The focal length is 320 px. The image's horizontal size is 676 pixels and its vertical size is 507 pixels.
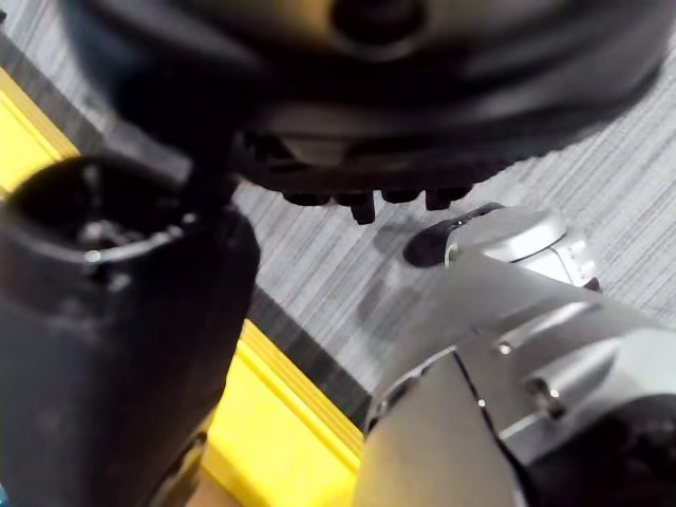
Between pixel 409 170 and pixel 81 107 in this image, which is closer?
pixel 409 170

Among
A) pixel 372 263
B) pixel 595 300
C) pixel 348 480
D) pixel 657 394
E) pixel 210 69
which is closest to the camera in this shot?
pixel 210 69

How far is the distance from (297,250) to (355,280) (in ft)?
0.454

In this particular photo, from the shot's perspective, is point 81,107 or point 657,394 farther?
point 81,107

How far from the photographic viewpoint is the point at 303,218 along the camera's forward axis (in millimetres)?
661

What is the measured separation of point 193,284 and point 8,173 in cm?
76.9

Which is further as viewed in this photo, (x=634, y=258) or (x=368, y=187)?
(x=634, y=258)

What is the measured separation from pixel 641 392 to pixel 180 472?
9.5cm

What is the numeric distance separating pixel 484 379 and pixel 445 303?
0.063 m

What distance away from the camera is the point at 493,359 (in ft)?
0.311

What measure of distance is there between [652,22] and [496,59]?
0.026 metres

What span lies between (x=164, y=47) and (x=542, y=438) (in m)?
0.095

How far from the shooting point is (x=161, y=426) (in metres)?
0.047

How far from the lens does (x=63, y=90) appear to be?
753 millimetres

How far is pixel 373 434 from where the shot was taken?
10.2 cm

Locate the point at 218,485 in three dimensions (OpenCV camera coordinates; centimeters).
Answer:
(-18.9, 33.7, 47.7)

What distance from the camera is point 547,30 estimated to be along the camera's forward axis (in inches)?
1.69

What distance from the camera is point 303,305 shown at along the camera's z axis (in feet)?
2.245

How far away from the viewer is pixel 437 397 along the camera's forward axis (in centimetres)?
9.4

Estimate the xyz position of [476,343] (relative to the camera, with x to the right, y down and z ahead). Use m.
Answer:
(0.044, 0.028, 0.107)

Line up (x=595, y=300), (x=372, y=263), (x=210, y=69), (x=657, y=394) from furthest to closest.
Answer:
(x=372, y=263)
(x=595, y=300)
(x=657, y=394)
(x=210, y=69)

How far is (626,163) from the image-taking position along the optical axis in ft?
1.636

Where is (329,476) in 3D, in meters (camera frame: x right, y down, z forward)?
(-0.023, 0.315, 0.464)
